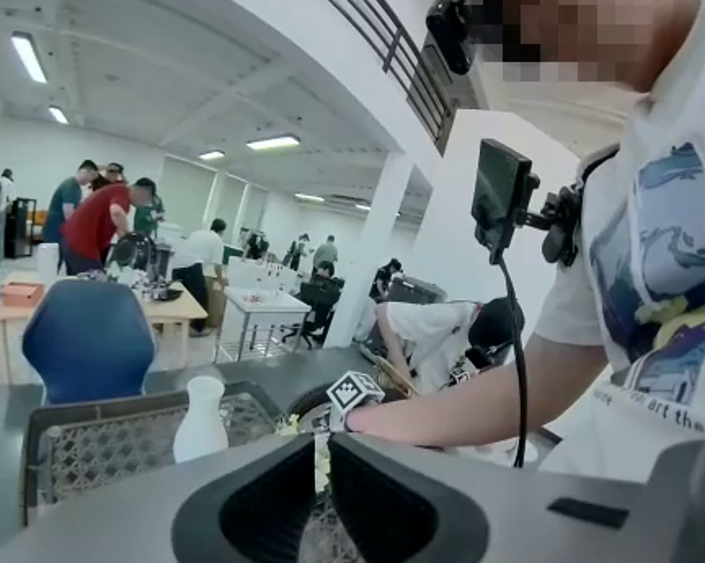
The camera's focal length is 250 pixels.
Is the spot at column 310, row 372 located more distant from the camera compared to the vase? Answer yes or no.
Yes.
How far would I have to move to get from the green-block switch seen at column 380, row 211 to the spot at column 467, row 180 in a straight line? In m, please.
I can't tell, because I don't see any green-block switch.
